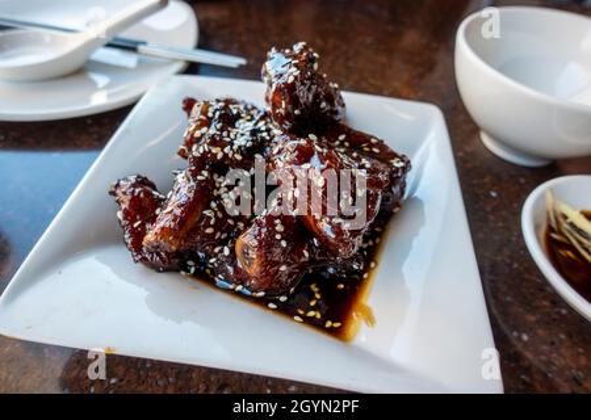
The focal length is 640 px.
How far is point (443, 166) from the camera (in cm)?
36.9
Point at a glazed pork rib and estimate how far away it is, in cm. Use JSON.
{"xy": [300, 91], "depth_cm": 34.3}
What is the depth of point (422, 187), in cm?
36.4
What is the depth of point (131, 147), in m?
0.36
